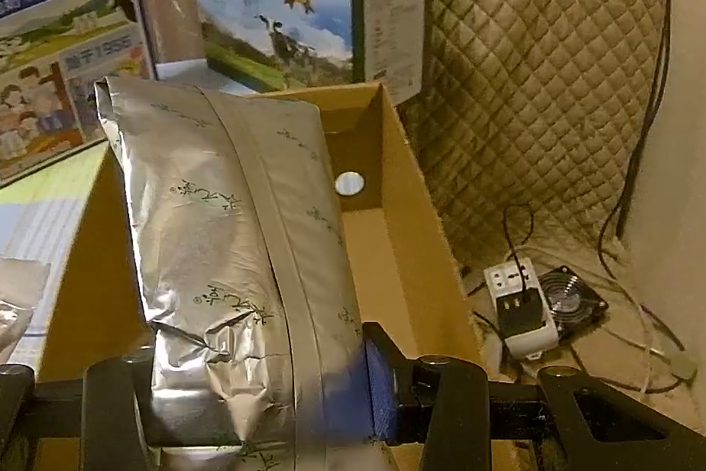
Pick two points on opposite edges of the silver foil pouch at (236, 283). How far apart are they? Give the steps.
True span ≈ 4.6 cm
Opposite edges: (142, 301), (348, 262)
Span in the image = √((348 − 142)² + (301 − 262)²) = 210 px
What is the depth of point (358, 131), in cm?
46.1
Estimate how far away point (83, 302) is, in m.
0.327
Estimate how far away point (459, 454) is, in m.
0.066
